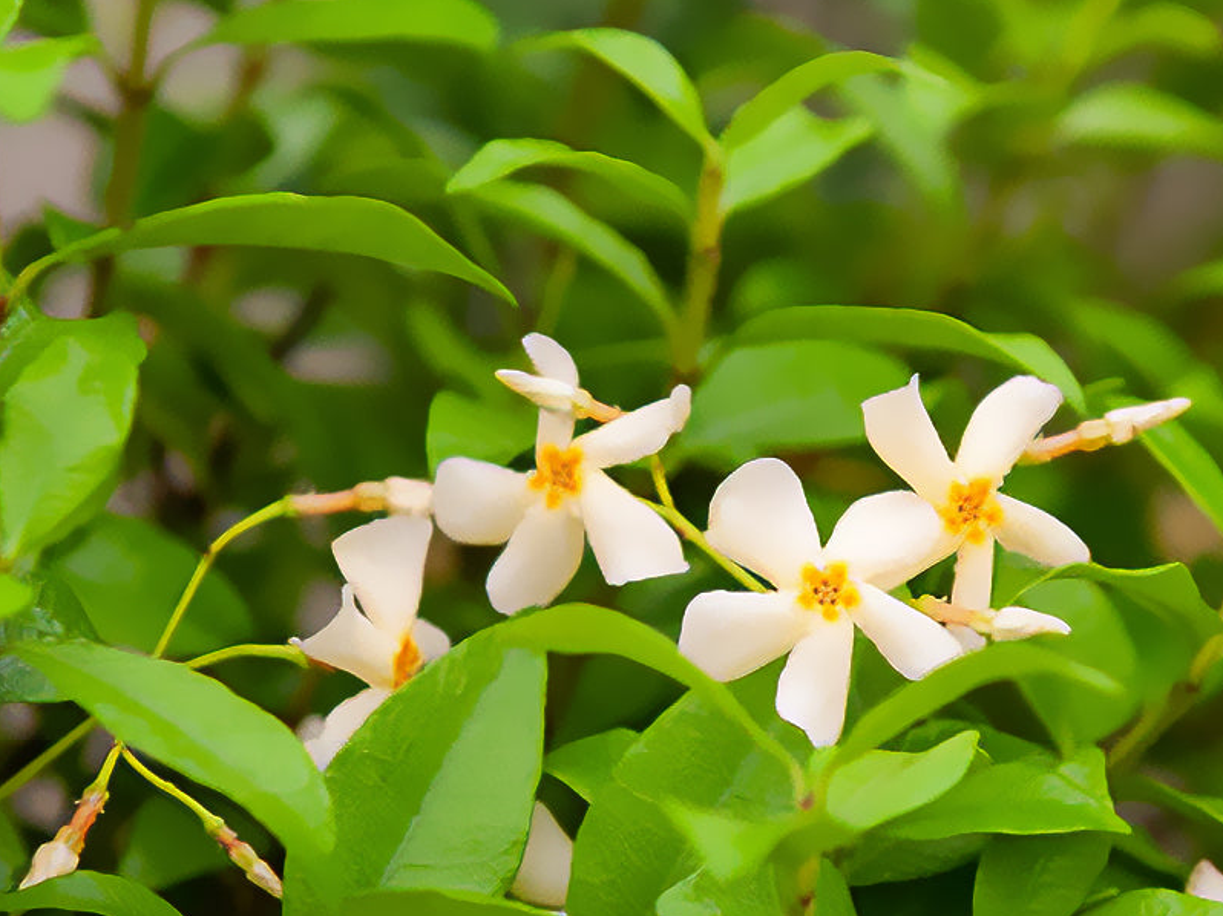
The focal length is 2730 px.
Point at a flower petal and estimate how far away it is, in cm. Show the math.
Position in the image: (765, 520)
Opposite edges: (741, 466), (794, 588)
Apparent size = sqrt((794 - 741)^2 + (588 - 466)^2) = 133 px
Physical size ≈ 1.1 cm
Depth = focal length * physical size / apparent size = 2730 * 1.1 / 133 = 22.6 cm
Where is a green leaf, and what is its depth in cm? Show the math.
Position in the image: (293, 230)
Opposite edges: (59, 250), (508, 291)
Apparent size = sqrt((508 - 59)^2 + (291 - 250)^2) = 451 px
Physical size ≈ 3.5 cm
Depth = focal length * physical size / apparent size = 2730 * 3.5 / 451 = 21.2 cm
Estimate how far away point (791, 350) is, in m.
0.254
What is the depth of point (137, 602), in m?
0.242
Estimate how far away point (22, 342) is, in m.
0.212
